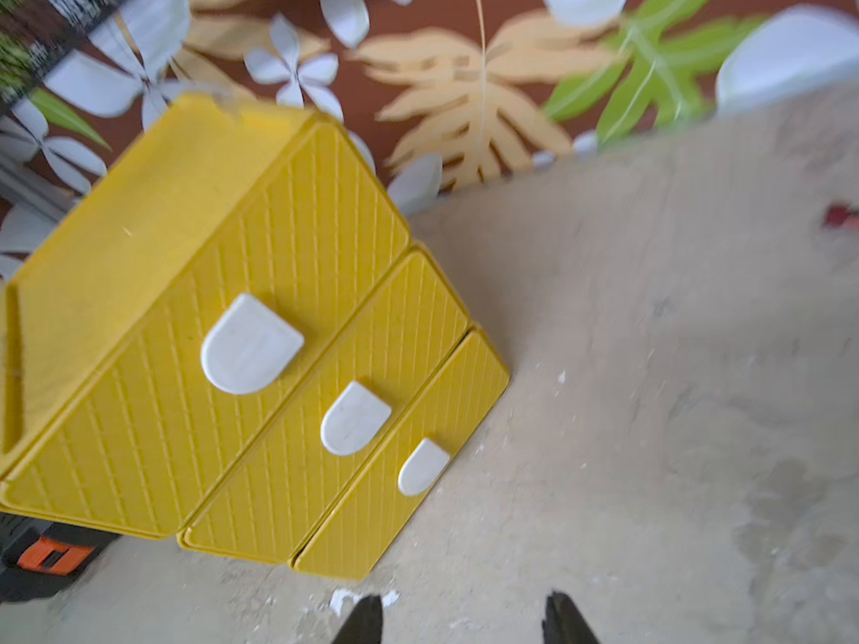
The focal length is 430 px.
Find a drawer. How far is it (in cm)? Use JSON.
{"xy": [455, 400], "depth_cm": 30.5}
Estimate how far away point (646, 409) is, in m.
0.290
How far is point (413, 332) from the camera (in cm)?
25.6
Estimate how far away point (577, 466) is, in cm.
29.4
